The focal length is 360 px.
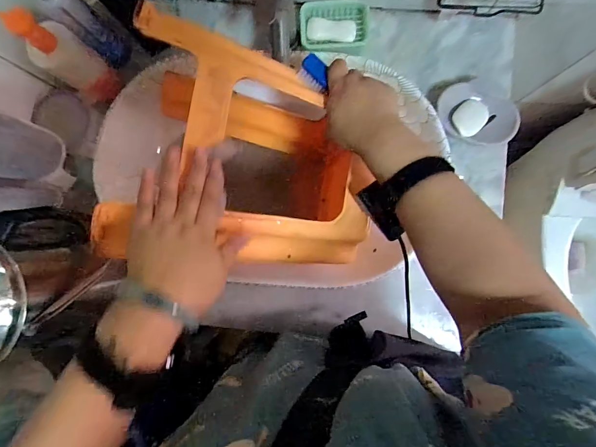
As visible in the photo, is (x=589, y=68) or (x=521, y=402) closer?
(x=521, y=402)

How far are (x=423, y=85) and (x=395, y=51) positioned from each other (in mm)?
79

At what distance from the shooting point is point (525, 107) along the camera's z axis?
3.141 feet

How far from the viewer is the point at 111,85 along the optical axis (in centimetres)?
63.0

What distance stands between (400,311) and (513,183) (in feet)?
2.565

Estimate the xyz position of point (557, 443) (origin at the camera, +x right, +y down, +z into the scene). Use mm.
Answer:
(144, 122, 200)

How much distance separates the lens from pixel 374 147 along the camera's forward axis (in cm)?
38.6

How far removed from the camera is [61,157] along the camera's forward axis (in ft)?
1.551

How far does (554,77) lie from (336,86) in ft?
2.374

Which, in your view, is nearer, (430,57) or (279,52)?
(279,52)

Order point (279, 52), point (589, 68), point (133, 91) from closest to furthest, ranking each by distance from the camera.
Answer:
point (279, 52) → point (133, 91) → point (589, 68)

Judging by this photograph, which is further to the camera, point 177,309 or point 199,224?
point 199,224

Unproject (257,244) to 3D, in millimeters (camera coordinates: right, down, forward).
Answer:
(-51, 27, 453)

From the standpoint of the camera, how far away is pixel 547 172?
984 millimetres

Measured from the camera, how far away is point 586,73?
77.1 centimetres

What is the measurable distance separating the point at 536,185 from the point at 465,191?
893 millimetres

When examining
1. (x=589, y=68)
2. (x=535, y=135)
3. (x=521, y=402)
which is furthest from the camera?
(x=535, y=135)

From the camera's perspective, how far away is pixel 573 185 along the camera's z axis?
2.943 feet

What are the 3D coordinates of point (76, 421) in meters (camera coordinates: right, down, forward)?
(-0.163, 0.146, 0.265)

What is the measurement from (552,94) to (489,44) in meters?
0.351

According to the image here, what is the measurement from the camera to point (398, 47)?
652 millimetres

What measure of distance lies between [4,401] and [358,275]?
513 millimetres

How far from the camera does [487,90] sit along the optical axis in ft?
2.009
